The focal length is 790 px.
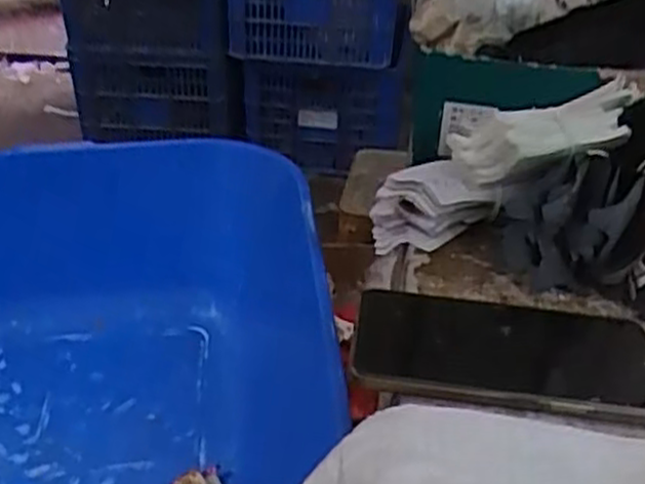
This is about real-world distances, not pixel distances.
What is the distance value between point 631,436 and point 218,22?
62.86 inches

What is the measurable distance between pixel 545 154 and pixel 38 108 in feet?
6.59

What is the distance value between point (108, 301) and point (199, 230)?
13.3 centimetres

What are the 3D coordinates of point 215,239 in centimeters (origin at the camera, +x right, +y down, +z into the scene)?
(-11.2, -0.3, 82.6)

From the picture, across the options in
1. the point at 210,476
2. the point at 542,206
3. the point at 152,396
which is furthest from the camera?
the point at 152,396

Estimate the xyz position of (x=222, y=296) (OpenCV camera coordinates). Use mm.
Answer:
(-103, 56, 812)

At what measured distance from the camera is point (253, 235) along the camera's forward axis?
2.579 ft

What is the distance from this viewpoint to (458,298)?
474mm

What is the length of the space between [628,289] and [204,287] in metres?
0.46

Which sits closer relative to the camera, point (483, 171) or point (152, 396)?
point (483, 171)

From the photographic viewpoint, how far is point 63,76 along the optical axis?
236.9 cm

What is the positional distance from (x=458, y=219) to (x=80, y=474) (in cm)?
39.1

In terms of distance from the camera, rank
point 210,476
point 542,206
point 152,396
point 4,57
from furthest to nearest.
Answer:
point 4,57 → point 152,396 → point 210,476 → point 542,206

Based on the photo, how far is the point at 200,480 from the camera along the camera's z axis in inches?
25.38

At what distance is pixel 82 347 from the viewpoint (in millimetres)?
811

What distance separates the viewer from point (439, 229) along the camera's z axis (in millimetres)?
536

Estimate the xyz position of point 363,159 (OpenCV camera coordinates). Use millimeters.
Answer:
(73, -147, 1401)

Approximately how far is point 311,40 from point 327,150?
0.35 m

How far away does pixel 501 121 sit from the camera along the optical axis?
20.41 inches

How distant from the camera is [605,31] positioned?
2.215 feet

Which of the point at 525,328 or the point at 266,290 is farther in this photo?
the point at 266,290

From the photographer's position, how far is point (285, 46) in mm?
1709

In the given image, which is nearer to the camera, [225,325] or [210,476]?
[210,476]
